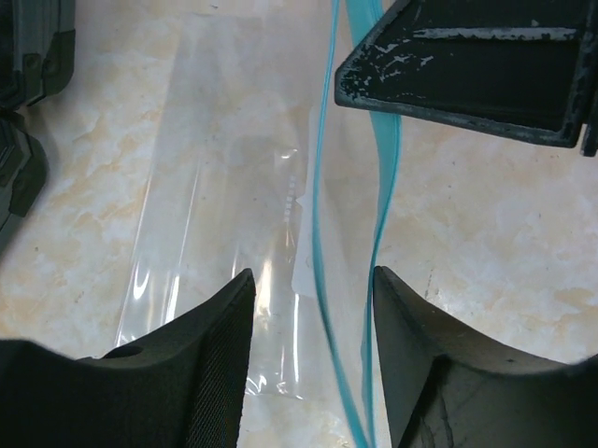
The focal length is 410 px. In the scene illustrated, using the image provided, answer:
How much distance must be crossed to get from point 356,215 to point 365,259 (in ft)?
0.108

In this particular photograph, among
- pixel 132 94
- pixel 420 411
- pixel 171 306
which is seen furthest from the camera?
pixel 132 94

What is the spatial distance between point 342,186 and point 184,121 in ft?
0.408

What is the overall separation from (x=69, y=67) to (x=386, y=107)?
21.7 centimetres

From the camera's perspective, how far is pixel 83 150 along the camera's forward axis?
29.2cm

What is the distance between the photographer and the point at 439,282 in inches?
11.22

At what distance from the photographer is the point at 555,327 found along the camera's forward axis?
28.2cm

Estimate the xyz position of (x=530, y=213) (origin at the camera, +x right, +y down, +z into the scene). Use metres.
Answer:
(0.173, -0.008, 0.294)

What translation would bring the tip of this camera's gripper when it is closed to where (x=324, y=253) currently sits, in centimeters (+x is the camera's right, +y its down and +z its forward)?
(1.2, 0.1, 13.7)

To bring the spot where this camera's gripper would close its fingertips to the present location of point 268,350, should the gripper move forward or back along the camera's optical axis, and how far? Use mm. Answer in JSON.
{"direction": "forward", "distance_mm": 127}

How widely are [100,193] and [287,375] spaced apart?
18.2 cm

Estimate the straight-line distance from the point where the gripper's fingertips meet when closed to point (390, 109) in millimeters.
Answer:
64

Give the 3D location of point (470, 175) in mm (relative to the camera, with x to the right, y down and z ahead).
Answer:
(129, -37, 297)

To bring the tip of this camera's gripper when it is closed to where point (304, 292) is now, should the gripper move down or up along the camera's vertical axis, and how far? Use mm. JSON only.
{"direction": "down", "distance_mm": 28}

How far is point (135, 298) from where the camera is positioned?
279 millimetres

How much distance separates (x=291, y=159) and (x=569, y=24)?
219 millimetres

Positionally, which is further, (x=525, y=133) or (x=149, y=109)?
(x=149, y=109)

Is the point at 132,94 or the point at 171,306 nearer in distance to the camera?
the point at 171,306

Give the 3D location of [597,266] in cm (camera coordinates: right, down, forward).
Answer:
(22.3, 3.2, 28.9)

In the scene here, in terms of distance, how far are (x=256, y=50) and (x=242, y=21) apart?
0.088 feet

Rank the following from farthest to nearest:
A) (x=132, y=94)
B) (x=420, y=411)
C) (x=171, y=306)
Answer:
(x=132, y=94) → (x=171, y=306) → (x=420, y=411)

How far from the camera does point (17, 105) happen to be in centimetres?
23.7

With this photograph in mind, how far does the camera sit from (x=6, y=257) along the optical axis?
28.0 cm

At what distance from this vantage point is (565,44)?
0.287 feet

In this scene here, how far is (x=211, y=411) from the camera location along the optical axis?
3.30 inches

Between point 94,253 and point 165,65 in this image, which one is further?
point 165,65

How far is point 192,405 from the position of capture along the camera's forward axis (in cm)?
7.2
